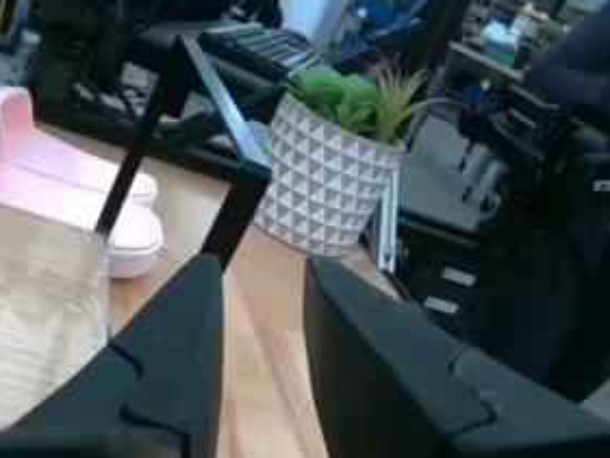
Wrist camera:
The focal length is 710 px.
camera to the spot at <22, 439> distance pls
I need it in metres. 0.036 m
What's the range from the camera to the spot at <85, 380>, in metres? 0.066 m
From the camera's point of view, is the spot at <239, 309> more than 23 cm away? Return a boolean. True
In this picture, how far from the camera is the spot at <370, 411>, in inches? 3.2 in
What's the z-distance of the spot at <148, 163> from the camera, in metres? 0.706 m
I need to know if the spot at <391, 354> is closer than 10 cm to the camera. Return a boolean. True
